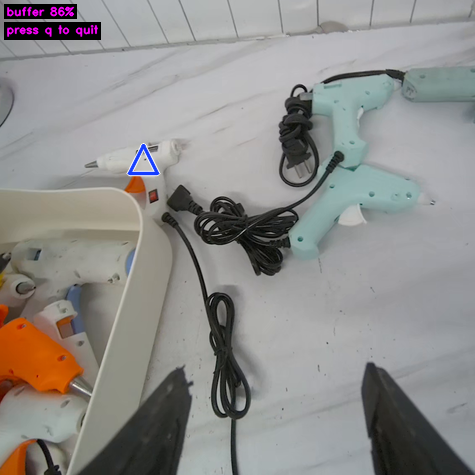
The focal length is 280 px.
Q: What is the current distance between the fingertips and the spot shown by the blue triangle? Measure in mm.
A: 327 mm.
